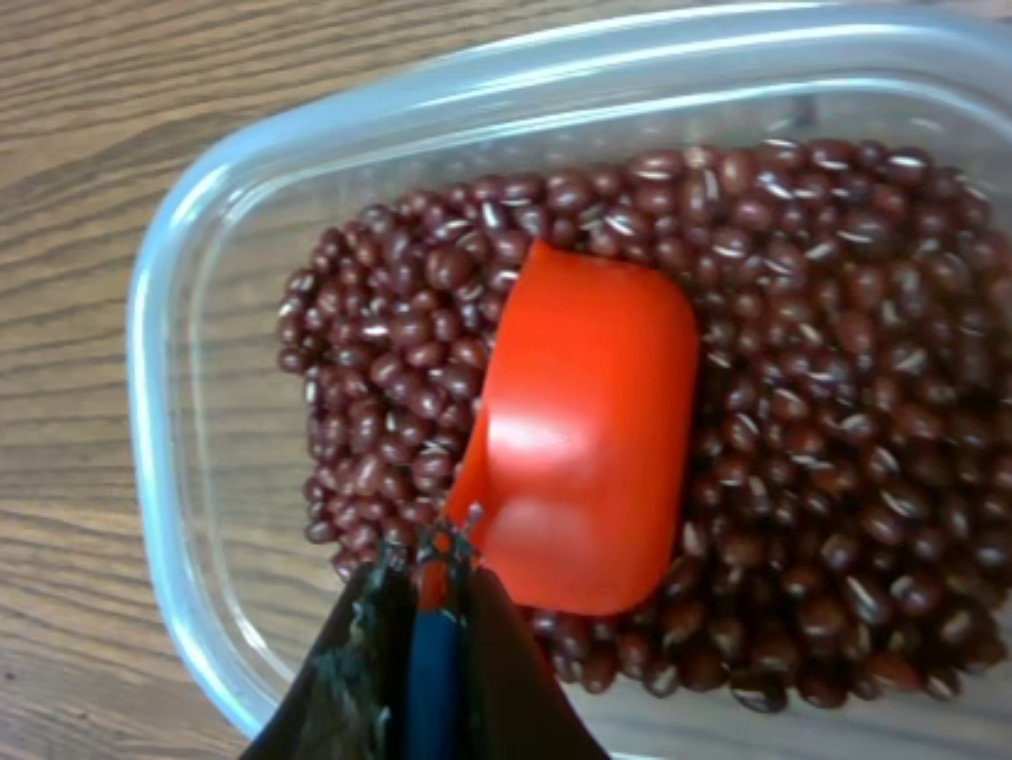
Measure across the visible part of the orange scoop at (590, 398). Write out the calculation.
Physical span ≈ 5.8 cm
Opposite edges: (539, 603), (624, 263)
Span in the image = sqrt((624 - 539)^2 + (603 - 263)^2) = 350 px
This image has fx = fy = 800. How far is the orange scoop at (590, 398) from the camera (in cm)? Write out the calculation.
Depth = focal length * physical span / span in the image = 800 * 5.8 / 350 = 13.3 cm
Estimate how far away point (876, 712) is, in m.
0.166
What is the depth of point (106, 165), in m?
0.244
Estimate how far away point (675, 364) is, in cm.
12.8
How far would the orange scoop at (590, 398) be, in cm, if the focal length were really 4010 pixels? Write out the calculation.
Depth = focal length * physical span / span in the image = 4010 * 5.8 / 350 = 66.5 cm
